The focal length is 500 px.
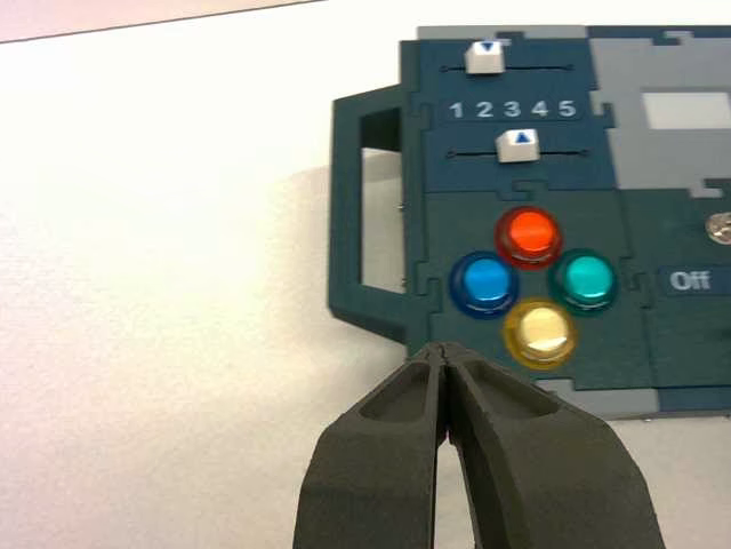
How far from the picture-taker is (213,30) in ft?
1.31

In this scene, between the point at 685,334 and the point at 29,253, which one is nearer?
the point at 685,334

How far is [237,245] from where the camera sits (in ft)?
1.10

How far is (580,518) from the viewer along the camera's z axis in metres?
0.07

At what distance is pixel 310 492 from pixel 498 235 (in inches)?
7.37

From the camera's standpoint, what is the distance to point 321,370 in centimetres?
30.4

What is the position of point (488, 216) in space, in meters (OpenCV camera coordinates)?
(0.061, -0.029, 0.242)

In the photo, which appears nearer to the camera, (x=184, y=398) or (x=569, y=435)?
(x=569, y=435)

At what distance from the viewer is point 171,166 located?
35.9cm

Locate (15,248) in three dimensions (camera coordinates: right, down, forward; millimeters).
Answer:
(-229, -17, 344)

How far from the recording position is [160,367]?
310mm

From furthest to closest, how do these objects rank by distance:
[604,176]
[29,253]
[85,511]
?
[29,253]
[85,511]
[604,176]

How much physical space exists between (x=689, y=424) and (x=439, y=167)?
0.22 meters

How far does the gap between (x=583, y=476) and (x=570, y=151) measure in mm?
219

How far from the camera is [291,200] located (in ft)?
1.13

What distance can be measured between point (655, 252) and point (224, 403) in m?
0.25

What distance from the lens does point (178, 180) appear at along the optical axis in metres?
0.35

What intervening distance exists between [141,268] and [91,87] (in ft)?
0.52

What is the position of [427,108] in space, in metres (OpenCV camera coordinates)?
(0.034, -0.090, 0.266)

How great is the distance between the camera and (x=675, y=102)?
259 millimetres

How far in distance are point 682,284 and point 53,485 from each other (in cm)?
35.2

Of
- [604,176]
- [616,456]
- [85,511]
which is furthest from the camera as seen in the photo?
[85,511]

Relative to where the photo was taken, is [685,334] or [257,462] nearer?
[685,334]
